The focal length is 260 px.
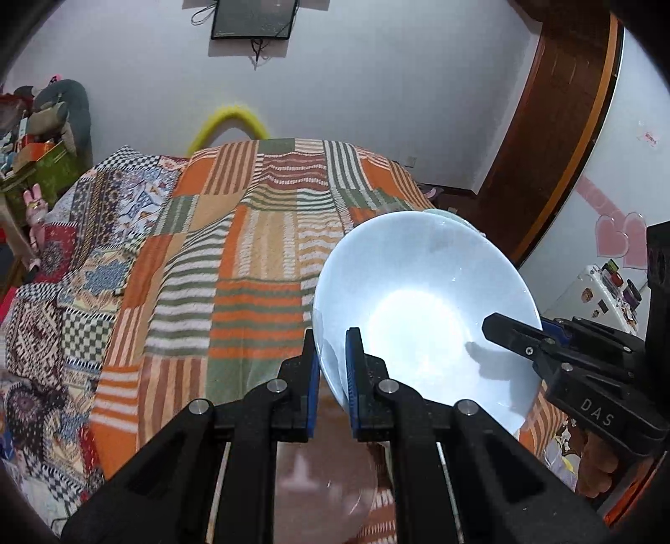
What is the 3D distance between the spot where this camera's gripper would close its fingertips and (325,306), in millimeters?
23

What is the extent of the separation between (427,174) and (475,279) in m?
2.04

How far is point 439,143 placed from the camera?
67.37 inches

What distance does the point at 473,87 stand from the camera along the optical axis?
4.479 feet

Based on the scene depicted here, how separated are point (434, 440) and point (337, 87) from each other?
62.76 inches

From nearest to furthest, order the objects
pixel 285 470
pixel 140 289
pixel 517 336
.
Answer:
pixel 517 336, pixel 285 470, pixel 140 289

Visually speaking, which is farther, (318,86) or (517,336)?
(318,86)

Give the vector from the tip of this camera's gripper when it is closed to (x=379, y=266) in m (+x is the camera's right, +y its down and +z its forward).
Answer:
(0.027, -0.037, 0.025)

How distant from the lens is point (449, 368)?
0.15 m

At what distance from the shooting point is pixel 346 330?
126 millimetres

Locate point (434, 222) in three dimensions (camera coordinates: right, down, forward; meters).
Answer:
(0.066, -0.032, 0.161)

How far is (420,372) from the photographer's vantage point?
0.479ft

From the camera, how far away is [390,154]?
1681 millimetres

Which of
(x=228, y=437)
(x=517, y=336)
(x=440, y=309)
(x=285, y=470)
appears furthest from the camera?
(x=285, y=470)

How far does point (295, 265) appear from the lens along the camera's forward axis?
374 mm

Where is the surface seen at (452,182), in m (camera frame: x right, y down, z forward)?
(1.053, -0.797, 2.069)

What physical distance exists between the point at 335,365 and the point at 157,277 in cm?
39.9

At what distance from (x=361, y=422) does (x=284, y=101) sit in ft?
5.00

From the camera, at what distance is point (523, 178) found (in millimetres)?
1587

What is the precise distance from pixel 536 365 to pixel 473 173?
2474mm

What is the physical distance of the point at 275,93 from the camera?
1.14m

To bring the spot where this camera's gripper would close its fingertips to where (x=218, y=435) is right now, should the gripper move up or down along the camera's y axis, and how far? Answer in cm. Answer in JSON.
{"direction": "down", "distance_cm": 1.7}

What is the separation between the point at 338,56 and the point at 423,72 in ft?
1.92

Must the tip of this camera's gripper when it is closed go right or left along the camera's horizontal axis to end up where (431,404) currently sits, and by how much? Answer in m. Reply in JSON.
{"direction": "right", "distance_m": 0.032}

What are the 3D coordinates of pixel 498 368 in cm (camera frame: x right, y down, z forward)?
(10.8, 6.5, 13.7)

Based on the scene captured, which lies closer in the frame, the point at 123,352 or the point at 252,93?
the point at 123,352

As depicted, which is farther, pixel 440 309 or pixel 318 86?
pixel 318 86
